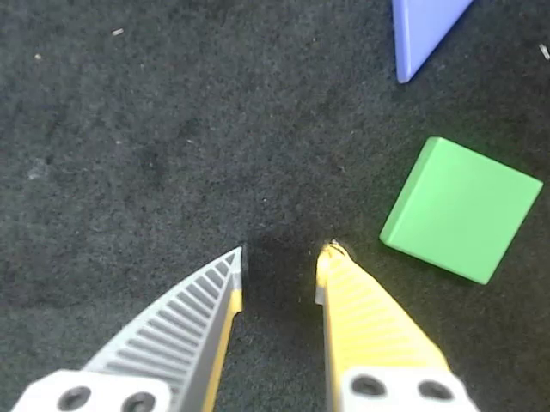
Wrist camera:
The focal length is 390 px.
<question>the green square broader than 9 cm
True or false?</question>
<answer>false</answer>
